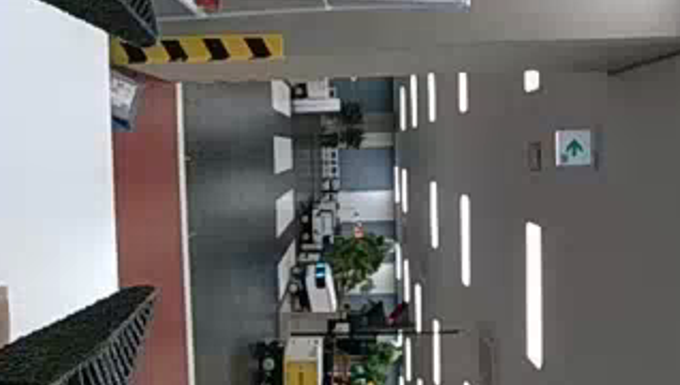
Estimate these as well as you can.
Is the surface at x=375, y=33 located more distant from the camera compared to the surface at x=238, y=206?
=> no
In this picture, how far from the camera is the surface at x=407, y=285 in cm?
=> 1206
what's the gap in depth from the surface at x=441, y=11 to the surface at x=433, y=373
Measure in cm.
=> 734
